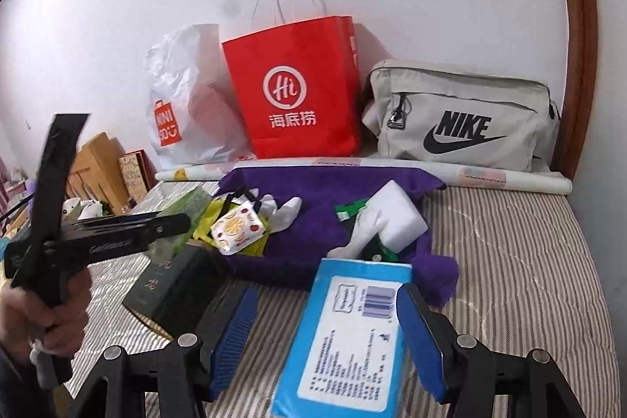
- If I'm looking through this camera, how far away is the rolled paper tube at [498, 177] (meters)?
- I'd estimate 0.371 m.
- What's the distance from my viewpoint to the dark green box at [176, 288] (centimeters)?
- The camera is 25.9 cm from the dark green box at [176, 288].
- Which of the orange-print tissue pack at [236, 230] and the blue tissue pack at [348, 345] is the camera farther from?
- The orange-print tissue pack is farther.
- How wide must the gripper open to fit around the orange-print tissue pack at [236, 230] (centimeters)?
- Best guess: 6.8 cm.
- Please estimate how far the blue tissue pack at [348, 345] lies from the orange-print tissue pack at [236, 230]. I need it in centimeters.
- It's about 21.0 cm.
